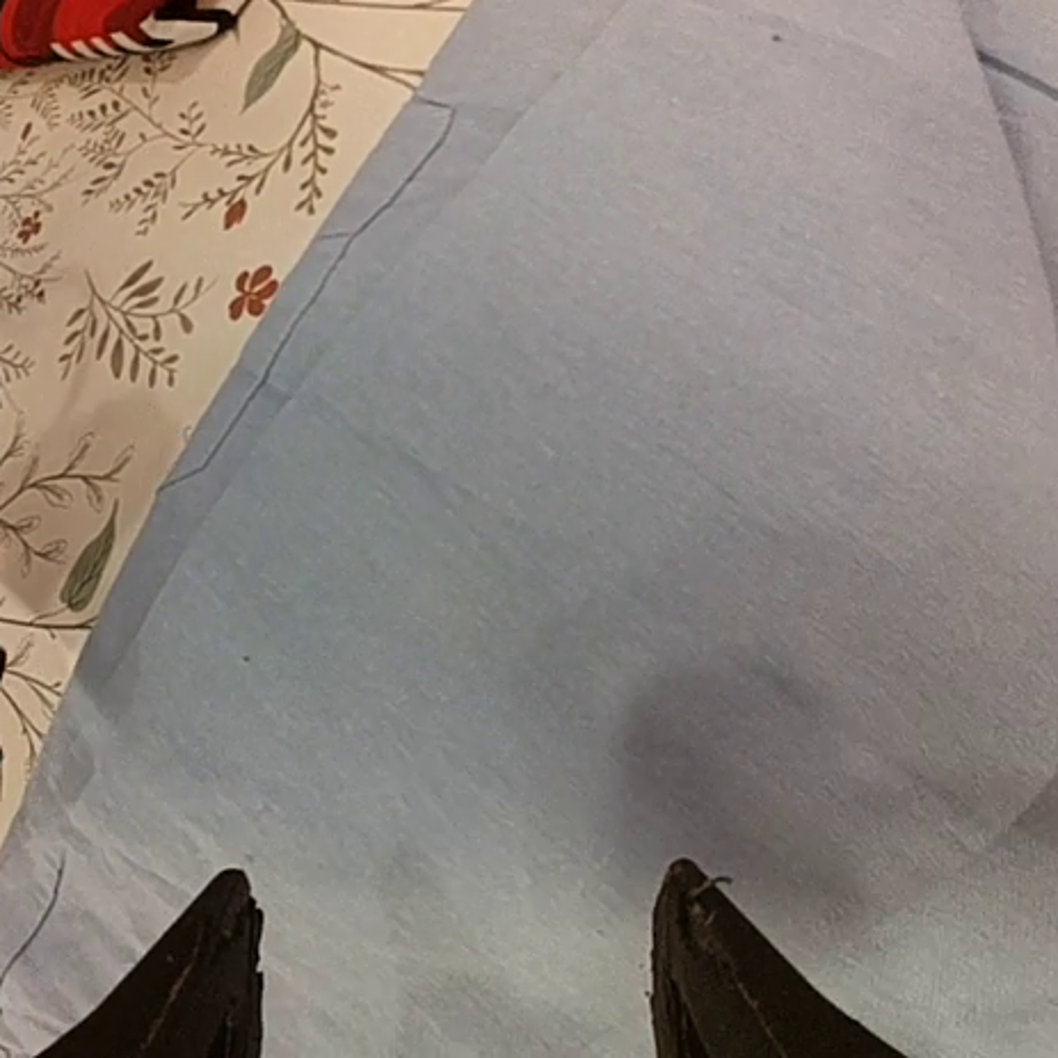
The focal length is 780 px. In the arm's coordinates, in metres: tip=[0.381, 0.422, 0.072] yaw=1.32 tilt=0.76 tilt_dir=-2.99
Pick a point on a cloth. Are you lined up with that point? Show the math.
Cloth: pixel (677, 485)
Spot straight below the gripper: (551, 834)
Offset right in the image ≈ 0.028 m
Offset up in the image ≈ 0.066 m
Image right, in the arm's axes = (cos(yaw), sin(yaw)) = (cos(1.32), sin(1.32)) = (0.248, 0.969)
Image up, in the arm's axes = (-sin(yaw), cos(yaw)) = (-0.969, 0.248)
Move = offset right · image right + offset up · image up = 0.028 · (0.248, 0.969) + 0.066 · (-0.969, 0.248) = (-0.057, 0.043) m
New position = tip + move = (0.381, 0.422) + (-0.057, 0.043) = (0.324, 0.465) m
Distance to move = √((-0.057)² + 0.043²) = 0.071 m
Lined up (within 0.02 m)? 0.071 ≥ 0.02, so no
